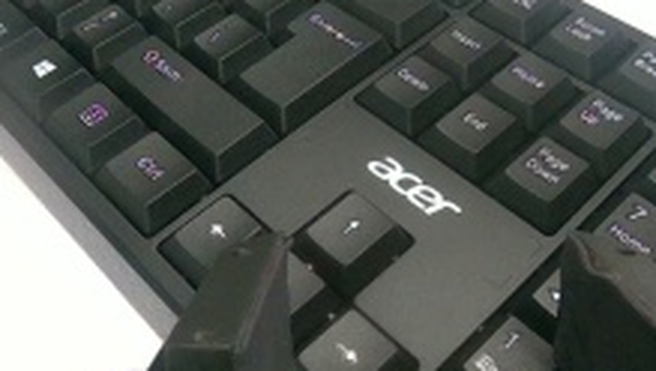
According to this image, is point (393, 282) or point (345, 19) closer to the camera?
point (393, 282)

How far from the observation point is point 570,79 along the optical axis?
149 mm

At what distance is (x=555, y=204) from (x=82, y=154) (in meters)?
0.104

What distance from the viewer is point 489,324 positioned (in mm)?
119

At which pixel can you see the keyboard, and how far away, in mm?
(393, 55), 165 mm

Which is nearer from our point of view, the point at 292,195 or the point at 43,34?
the point at 292,195

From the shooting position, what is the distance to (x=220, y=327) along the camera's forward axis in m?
0.073

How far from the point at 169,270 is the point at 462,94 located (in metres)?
0.077

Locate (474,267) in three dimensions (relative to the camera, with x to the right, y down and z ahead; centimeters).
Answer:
(2.9, 1.6, 12.5)

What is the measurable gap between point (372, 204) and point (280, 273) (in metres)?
0.048

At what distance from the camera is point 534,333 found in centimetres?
11.2

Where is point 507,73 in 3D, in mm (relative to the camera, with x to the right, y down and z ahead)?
(42, -26, 151)

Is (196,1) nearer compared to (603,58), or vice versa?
(603,58)

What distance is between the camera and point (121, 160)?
14.7 centimetres

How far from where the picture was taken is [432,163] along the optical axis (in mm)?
142

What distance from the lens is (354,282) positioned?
125 mm

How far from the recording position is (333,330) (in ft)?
0.381
